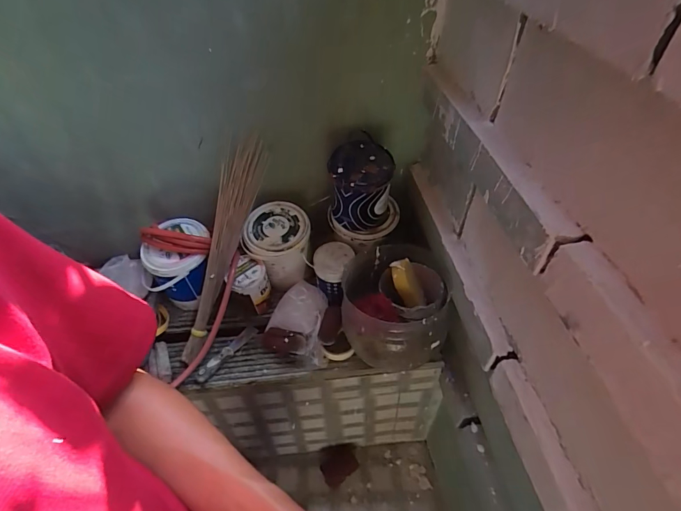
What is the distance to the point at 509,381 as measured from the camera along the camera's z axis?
27.12 inches

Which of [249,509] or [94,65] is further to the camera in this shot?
[94,65]

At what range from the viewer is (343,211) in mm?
958

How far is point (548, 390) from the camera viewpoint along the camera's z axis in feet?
2.145

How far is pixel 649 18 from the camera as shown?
33.4cm

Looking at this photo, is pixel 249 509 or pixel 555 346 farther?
pixel 555 346

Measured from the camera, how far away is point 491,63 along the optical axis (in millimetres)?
653

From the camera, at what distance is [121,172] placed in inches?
38.48

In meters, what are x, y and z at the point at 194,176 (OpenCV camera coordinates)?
(-0.388, -0.209, 0.986)

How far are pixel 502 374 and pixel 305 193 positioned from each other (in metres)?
0.661

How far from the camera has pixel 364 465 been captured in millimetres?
1327

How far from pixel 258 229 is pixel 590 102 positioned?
737 mm

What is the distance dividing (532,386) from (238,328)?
70.3 cm

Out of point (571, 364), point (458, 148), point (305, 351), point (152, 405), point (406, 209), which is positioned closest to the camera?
point (152, 405)

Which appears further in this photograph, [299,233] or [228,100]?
[228,100]

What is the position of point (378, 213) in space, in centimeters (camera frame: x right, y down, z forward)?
(8.7, -10.4, 95.2)

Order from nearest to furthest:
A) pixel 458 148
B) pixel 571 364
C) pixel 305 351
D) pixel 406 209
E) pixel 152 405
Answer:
1. pixel 152 405
2. pixel 571 364
3. pixel 458 148
4. pixel 305 351
5. pixel 406 209

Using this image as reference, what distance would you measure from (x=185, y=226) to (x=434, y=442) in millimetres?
1030

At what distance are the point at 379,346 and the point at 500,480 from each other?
0.327 metres

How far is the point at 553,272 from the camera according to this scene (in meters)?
0.520

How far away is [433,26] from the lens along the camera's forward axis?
30.95 inches

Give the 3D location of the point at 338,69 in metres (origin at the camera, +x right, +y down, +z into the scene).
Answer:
(-0.008, -0.494, 1.004)

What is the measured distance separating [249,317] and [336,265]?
0.972ft
